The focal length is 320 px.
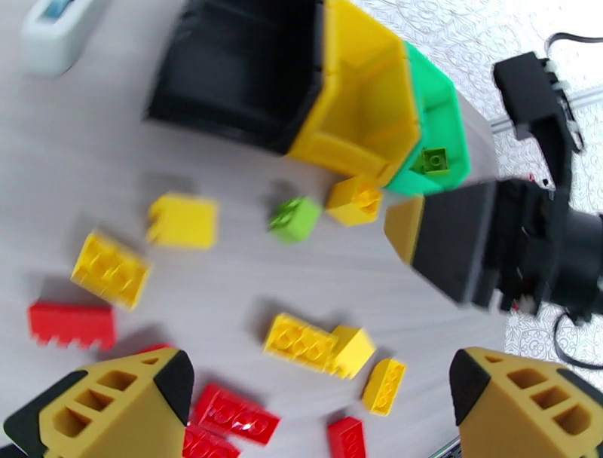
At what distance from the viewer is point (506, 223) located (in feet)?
0.42

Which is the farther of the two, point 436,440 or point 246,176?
point 436,440

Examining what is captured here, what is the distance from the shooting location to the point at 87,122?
0.595 feet

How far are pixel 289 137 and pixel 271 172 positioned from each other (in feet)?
0.16

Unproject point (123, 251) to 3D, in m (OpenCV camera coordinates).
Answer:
(-0.132, 0.019, 0.191)

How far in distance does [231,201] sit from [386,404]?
0.27 m

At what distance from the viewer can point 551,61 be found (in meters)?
0.12

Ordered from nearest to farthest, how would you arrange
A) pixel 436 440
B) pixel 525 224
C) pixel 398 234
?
pixel 525 224 → pixel 398 234 → pixel 436 440

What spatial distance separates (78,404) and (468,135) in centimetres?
69.5

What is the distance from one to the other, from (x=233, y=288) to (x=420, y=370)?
29.6cm

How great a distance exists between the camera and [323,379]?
28.2 cm

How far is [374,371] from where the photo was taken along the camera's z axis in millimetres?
315

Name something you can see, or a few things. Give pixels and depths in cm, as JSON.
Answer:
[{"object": "red bricks", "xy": [233, 415], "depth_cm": 20.4}]

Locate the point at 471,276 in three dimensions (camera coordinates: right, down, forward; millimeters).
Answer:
(72, 24, 128)

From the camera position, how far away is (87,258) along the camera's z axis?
157 mm

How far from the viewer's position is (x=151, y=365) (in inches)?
2.88

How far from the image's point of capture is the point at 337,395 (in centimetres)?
28.8

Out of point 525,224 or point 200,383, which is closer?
point 525,224
